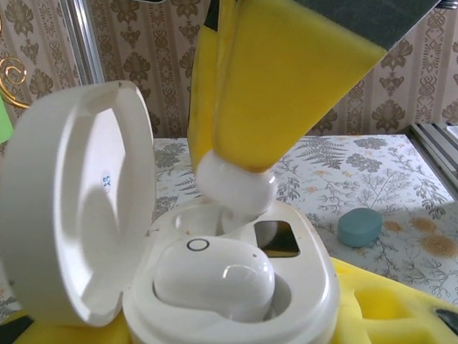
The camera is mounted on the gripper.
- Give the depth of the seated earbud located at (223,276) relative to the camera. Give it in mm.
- I'd estimate 55 millimetres.
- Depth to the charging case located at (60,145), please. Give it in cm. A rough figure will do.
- Depth: 4 centimetres.
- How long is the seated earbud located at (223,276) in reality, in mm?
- 21 millimetres or so.
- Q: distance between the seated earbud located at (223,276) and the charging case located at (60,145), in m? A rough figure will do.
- About 0.03 metres apart.
